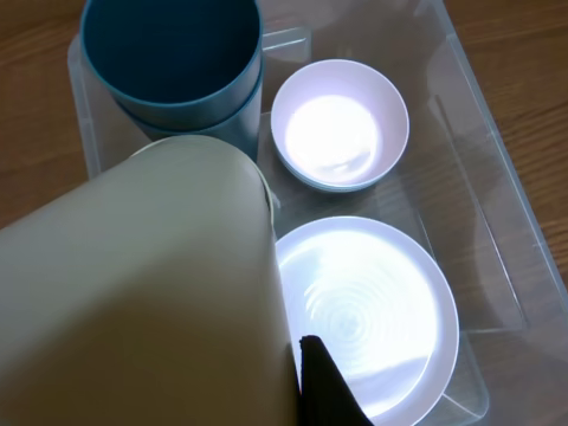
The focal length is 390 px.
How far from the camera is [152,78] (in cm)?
23.9

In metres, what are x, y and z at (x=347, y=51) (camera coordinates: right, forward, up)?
(0.059, 0.355, 0.150)

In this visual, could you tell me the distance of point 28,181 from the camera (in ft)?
1.280

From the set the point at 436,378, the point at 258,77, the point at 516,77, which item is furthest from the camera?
the point at 516,77

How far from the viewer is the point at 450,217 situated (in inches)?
13.70

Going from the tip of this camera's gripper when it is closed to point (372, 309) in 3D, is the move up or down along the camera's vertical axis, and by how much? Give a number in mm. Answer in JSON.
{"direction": "down", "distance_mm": 53}

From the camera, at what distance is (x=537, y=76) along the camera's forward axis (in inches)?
16.75

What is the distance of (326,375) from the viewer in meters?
0.071

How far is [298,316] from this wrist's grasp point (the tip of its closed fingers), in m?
0.255

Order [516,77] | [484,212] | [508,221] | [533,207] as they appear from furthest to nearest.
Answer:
[516,77] → [533,207] → [484,212] → [508,221]

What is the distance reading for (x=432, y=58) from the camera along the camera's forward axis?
12.00 inches

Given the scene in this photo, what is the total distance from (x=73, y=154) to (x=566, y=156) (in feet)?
1.705

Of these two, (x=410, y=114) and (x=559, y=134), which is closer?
(x=410, y=114)

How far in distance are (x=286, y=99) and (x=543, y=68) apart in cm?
31.7

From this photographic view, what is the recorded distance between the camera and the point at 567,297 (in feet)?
0.774

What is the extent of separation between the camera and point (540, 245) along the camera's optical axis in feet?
0.800

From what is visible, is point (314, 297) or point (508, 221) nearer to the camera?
point (508, 221)

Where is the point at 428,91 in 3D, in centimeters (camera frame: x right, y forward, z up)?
(12.3, 32.1, 10.3)

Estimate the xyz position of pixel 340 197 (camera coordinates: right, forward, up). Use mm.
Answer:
(57, 385, 16)

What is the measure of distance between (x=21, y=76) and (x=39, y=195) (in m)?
0.139

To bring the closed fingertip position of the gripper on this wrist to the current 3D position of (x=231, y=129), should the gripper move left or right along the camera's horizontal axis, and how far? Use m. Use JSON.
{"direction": "left", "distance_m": 0.031}

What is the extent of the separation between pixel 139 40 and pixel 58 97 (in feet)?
0.818

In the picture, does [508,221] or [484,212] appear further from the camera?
[484,212]

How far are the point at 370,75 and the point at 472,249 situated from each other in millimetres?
177

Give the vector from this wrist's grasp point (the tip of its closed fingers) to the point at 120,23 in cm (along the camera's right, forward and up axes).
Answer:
(-8.9, 11.1, 13.5)

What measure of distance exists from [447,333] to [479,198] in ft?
0.397

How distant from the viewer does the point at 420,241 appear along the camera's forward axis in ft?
1.238
